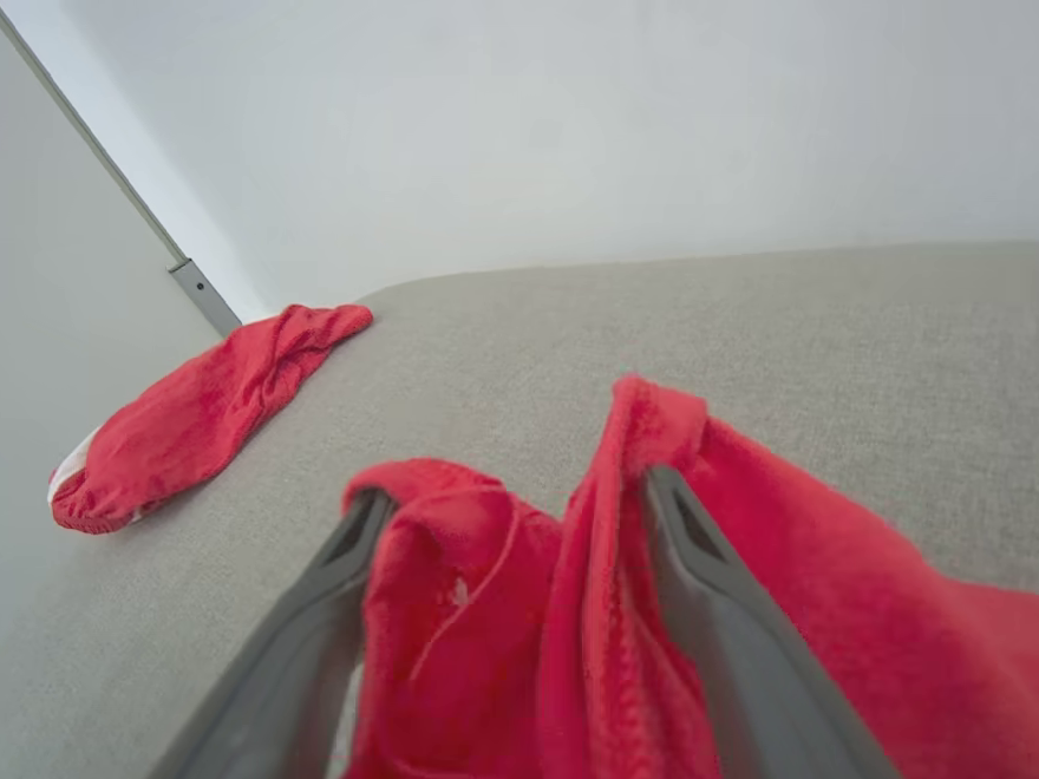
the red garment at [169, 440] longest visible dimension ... 249 mm
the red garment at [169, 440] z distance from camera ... 373 mm
